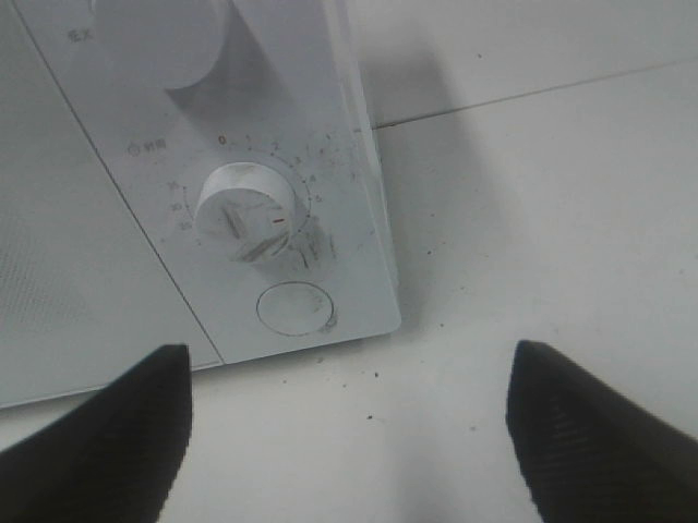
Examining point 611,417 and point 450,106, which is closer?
point 611,417

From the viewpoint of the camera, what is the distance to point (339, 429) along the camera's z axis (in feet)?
0.837

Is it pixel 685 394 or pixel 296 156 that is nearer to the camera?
pixel 296 156

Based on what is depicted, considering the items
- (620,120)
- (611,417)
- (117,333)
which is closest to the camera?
(611,417)

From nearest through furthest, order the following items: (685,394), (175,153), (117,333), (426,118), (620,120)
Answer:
1. (175,153)
2. (685,394)
3. (117,333)
4. (620,120)
5. (426,118)

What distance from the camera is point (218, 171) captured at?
204mm

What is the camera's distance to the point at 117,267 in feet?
0.777

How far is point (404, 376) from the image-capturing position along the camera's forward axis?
0.886 ft

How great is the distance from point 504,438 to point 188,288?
6.00 inches

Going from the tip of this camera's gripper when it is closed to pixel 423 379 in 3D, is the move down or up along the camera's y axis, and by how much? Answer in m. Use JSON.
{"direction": "down", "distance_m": 0.037}

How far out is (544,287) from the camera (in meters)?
0.296

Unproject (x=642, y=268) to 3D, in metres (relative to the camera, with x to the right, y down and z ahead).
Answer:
(0.156, 0.015, 0.291)

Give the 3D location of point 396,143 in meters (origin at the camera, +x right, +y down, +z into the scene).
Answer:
(0.040, -0.081, 0.455)

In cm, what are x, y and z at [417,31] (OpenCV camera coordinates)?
(8.1, -24.7, 64.6)

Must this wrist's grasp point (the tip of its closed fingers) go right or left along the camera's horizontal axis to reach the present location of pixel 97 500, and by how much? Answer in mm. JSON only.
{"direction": "left", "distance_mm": 36}

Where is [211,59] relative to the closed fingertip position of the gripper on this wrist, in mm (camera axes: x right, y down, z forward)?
(-41, -85, 43)

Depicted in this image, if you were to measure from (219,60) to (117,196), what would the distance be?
0.072 m

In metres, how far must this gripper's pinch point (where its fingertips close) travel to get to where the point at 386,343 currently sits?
0.171

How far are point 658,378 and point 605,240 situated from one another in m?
0.097

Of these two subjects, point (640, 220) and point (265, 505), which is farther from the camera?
point (640, 220)

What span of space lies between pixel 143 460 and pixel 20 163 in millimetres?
155

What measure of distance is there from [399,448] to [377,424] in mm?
16

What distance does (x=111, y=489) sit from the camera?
83 mm

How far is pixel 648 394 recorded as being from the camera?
23.5 centimetres

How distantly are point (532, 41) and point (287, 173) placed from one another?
438mm

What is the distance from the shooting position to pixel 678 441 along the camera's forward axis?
7.9 centimetres

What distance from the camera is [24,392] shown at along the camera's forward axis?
0.289 metres
